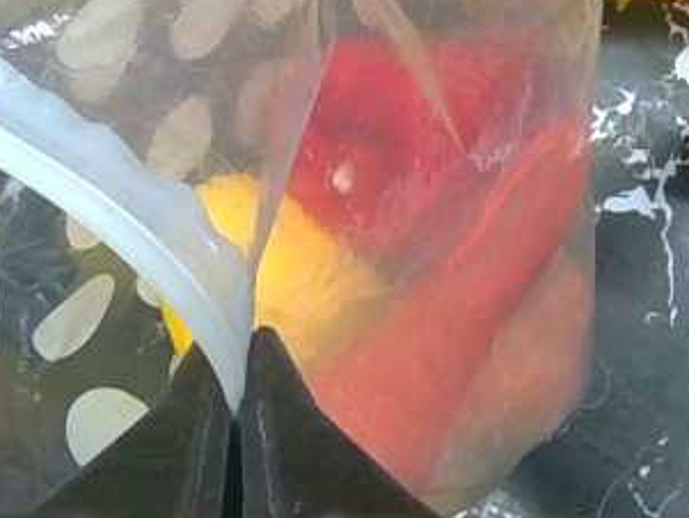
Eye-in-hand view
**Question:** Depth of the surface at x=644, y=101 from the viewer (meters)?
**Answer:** 0.384 m.

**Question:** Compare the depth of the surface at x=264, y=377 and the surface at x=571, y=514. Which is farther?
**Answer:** The surface at x=571, y=514.

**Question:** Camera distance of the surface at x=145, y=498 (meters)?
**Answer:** 0.083 m.

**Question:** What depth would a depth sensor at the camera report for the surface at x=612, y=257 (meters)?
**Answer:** 0.387 m.

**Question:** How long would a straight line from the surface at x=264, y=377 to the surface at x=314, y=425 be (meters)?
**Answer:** 0.017 m.

